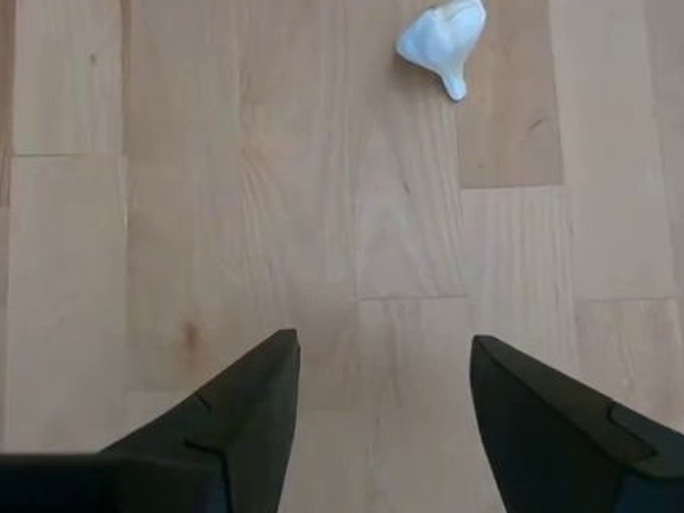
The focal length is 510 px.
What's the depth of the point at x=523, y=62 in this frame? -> about 22.7 centimeters
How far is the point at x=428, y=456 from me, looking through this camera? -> about 20.0 centimeters
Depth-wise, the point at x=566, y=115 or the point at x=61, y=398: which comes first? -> the point at x=61, y=398
